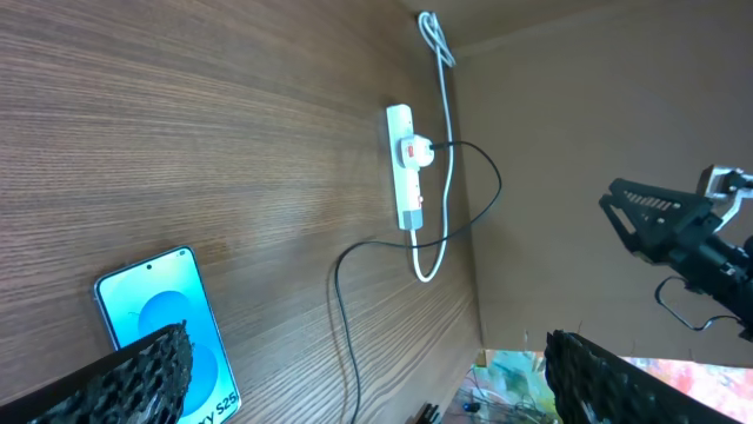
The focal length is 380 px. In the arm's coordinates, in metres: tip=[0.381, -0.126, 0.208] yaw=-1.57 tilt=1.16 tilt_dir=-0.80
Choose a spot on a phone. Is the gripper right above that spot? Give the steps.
Phone: pixel (150, 296)
Where the gripper would land: (29, 320)
Error right in the picture ≈ 0.061 m
Error up in the picture ≈ 0.015 m
Picture right, in the arm's axes = (cos(yaw), sin(yaw)) = (cos(-1.57), sin(-1.57)) = (0.001, -1.000)
Picture up, in the arm's axes = (-sin(yaw), cos(yaw)) = (1.000, 0.001)
Move = error right × picture right + error up × picture up = 0.061 × (0.001, -1.000) + 0.015 × (1.000, 0.001) = (0.015, -0.061) m
New position = tip + move = (0.381, -0.126) + (0.015, -0.061) = (0.396, -0.187) m
Length of the move = √(0.015² + (-0.061)²) = 0.063 m
Lined up (within 0.02 m)? 0.063 ≥ 0.02, so no
